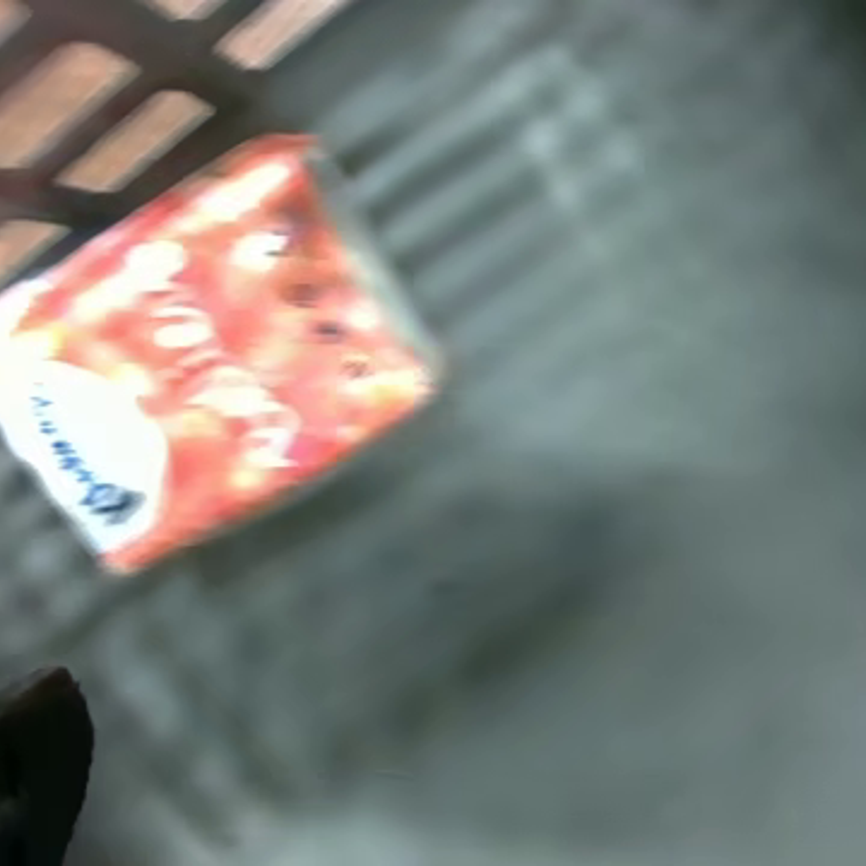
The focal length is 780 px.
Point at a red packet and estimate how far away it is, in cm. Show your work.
Position in the image: (188, 369)
Edges: (30, 463), (370, 258)
Size in the image = sqrt((370 - 30)^2 + (463 - 258)^2) = 397 px
Actual size ≈ 7.1 cm
Depth = focal length * actual size / size in the image = 780 * 7.1 / 397 = 13.9 cm
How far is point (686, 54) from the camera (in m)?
0.146
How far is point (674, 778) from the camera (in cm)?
17.9
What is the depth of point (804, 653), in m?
0.170
